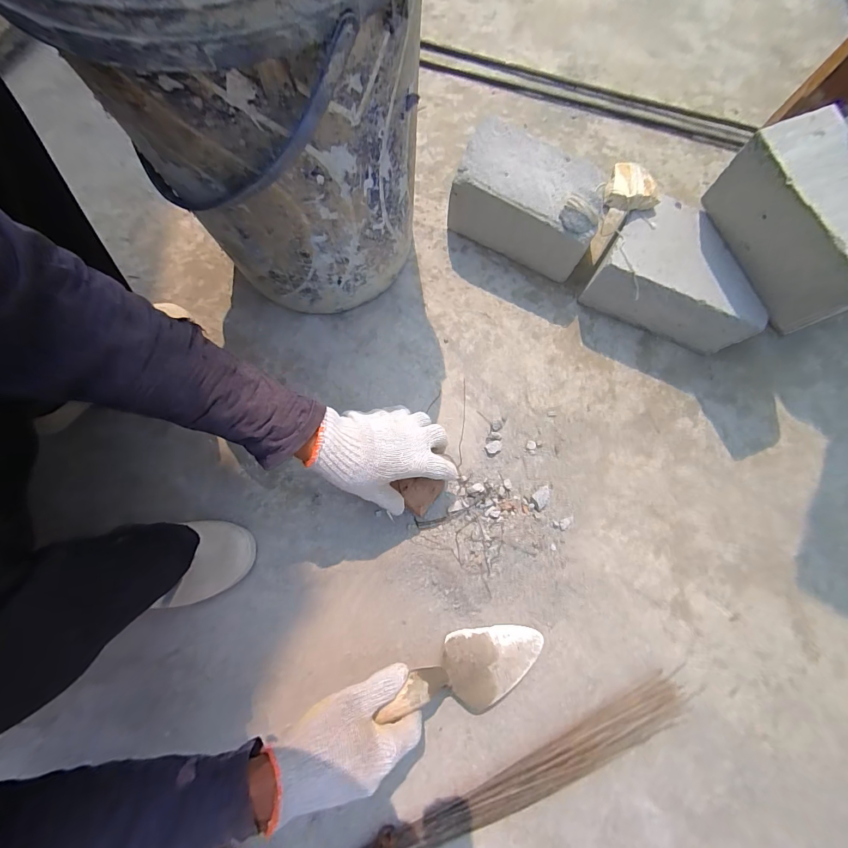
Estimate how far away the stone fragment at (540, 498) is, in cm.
50.8
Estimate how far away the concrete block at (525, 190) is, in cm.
53.4
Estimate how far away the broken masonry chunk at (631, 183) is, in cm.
47.3
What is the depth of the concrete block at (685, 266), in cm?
52.2
